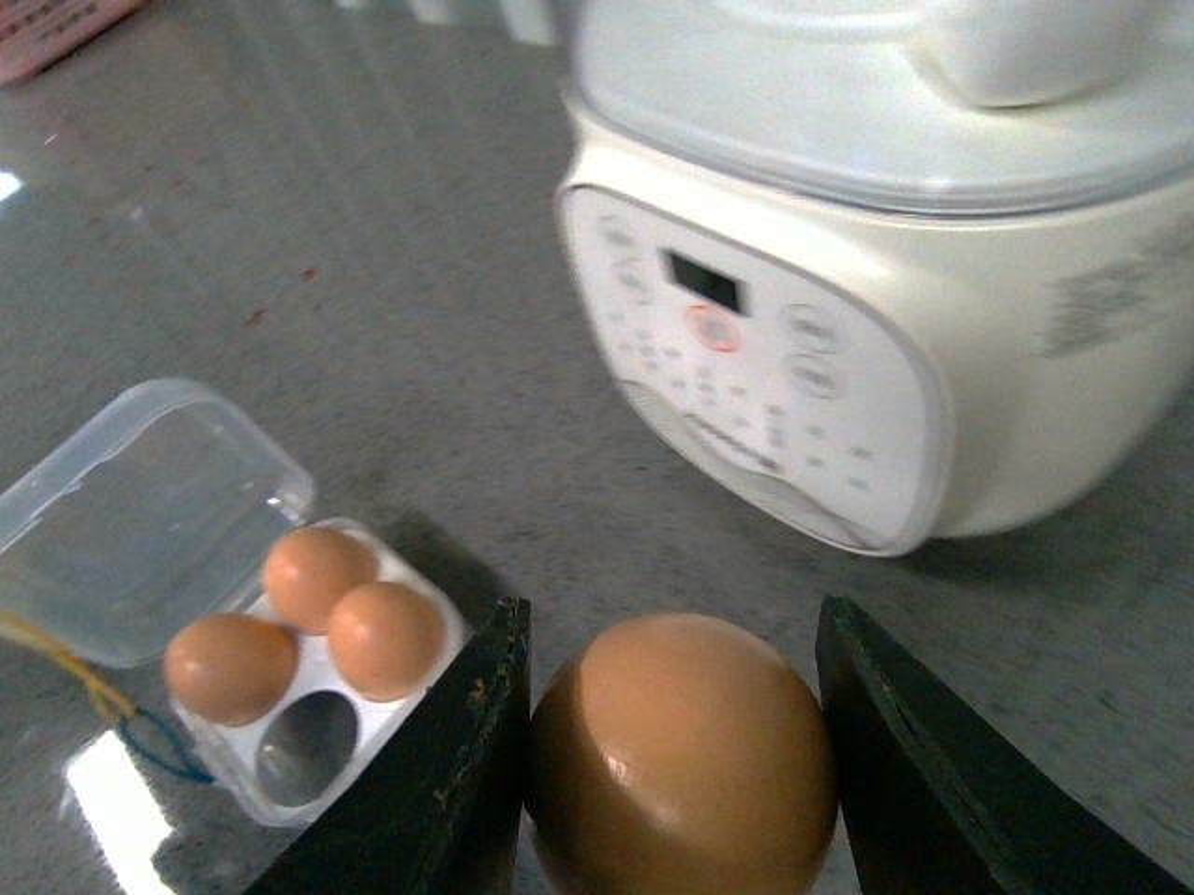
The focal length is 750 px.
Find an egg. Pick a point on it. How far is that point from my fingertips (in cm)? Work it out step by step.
Where the fingertips would meet: pixel (657, 623), depth ≈ 10.0 cm
Egg: pixel (680, 757), depth ≈ 8.0 cm
Forward = object depth - fingertip depth = 8.0 - 10.0 = -2.0 cm
Right of the fingertips ≈ 0.1 cm
Down from the fingertips ≈ 1.0 cm
Distance = √(forward² + right² + down²) = √((-2.0)² + 0.1² + 1.0²) = 2.2 cm
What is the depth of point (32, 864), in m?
0.308
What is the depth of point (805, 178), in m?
0.167
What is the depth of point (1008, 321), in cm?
16.7
